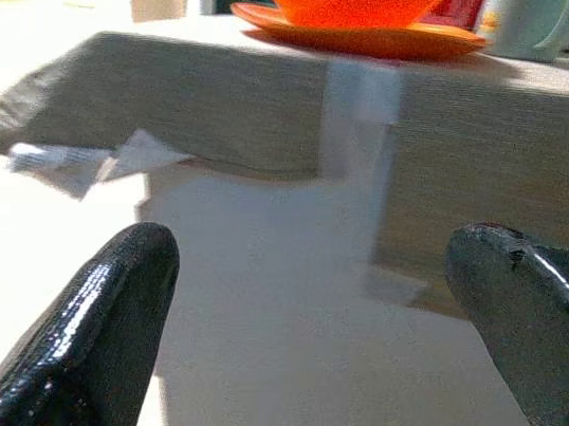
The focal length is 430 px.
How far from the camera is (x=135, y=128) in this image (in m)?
0.324

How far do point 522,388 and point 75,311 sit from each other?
0.080 meters

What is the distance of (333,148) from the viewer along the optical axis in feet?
0.973

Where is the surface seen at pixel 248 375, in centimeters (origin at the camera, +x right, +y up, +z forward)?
(-4.0, -18.0, 46.2)

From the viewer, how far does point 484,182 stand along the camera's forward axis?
275 mm

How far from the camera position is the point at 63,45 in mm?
316

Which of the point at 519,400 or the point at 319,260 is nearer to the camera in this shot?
the point at 519,400

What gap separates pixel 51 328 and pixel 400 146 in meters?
0.254

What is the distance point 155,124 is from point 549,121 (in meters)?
0.264

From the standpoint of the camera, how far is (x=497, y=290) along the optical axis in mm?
84

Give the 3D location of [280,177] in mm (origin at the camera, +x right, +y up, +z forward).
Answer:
(-2, 26, 313)

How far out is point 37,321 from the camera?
2.56 inches

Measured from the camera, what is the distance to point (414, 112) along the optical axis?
268 millimetres

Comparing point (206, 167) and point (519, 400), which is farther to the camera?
point (206, 167)

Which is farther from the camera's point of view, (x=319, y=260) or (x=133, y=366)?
(x=319, y=260)

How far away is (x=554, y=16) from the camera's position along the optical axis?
36.6 cm

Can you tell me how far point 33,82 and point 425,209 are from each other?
1.030 ft

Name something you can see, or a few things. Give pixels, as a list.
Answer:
- orange plate [366, 40]
